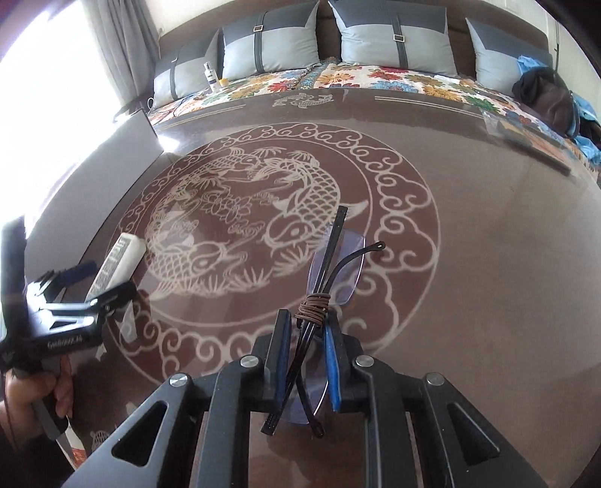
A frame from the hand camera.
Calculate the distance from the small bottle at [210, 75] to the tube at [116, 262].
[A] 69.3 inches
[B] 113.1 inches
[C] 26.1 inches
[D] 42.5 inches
[D] 42.5 inches
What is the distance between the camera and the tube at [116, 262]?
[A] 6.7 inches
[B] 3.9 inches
[A] 6.7 inches
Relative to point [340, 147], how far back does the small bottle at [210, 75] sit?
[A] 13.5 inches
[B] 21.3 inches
[B] 21.3 inches
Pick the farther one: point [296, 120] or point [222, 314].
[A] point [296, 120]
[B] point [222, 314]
[A] point [296, 120]
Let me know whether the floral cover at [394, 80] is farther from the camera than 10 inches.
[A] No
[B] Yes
[B] Yes
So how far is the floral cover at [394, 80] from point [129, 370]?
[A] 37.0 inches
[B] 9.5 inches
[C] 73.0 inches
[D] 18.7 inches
[A] 37.0 inches
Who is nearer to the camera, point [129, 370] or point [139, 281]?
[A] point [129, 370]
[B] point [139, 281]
[A] point [129, 370]
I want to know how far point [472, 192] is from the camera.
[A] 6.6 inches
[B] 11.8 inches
[A] 6.6 inches
